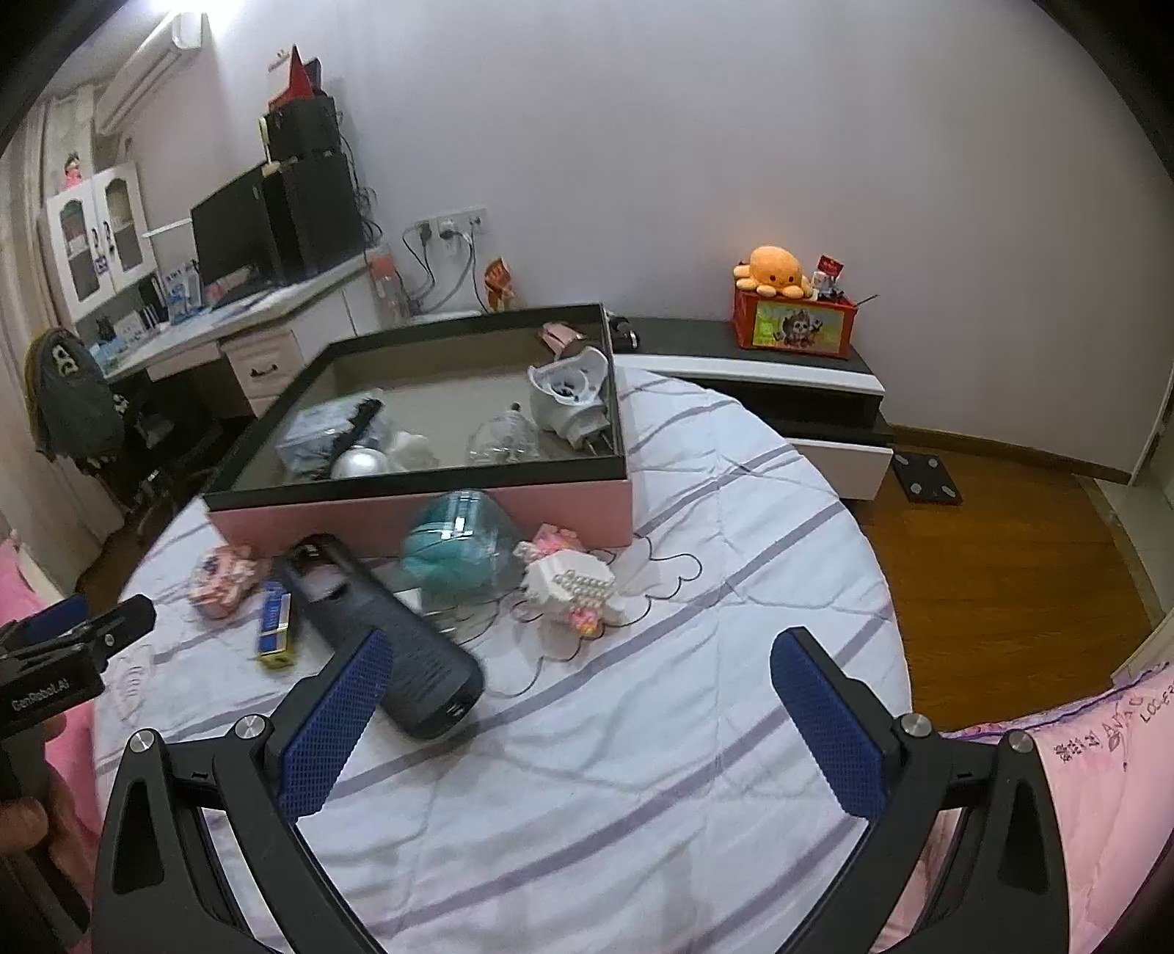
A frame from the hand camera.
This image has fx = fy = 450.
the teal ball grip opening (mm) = 61
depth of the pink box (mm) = 235
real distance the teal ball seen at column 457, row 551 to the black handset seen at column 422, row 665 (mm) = 58
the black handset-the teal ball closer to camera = black handset
